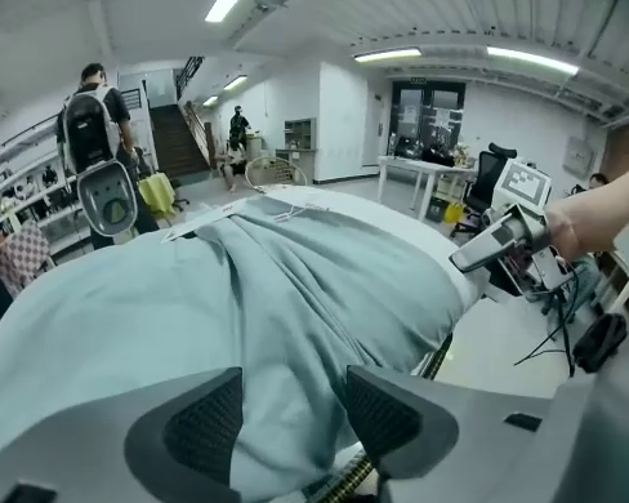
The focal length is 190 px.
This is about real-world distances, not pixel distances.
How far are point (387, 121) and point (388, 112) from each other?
251 mm

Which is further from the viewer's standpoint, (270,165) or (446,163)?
(270,165)

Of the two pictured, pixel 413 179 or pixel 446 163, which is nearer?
pixel 446 163

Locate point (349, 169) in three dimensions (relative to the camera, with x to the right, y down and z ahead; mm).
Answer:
(833, -1917, 4409)

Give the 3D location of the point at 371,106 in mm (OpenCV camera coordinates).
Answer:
(1412, -3525, 4136)

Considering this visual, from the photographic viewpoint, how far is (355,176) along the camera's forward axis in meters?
4.637

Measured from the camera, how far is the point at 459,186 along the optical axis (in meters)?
2.507

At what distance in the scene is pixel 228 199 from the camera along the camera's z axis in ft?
10.224

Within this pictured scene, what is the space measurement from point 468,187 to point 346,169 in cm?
281.1

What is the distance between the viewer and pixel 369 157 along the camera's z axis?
476.7 cm

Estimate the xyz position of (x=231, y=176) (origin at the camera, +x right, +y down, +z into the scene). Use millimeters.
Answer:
(-1586, -1495, 3501)

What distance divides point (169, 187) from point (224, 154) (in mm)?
2191

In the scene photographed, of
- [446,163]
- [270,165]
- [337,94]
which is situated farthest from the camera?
[270,165]

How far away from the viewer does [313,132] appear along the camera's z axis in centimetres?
352.0

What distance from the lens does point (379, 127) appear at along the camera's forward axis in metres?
4.581

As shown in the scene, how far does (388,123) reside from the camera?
187.00 inches

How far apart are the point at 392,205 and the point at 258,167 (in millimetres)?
2812

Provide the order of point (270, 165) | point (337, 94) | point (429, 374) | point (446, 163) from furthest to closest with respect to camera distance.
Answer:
point (270, 165) > point (337, 94) > point (446, 163) > point (429, 374)

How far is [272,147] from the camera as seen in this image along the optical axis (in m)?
4.468

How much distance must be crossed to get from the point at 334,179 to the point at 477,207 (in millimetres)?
2998

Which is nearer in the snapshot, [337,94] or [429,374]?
[429,374]

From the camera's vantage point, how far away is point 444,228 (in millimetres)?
2351

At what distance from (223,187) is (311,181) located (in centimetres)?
180.5
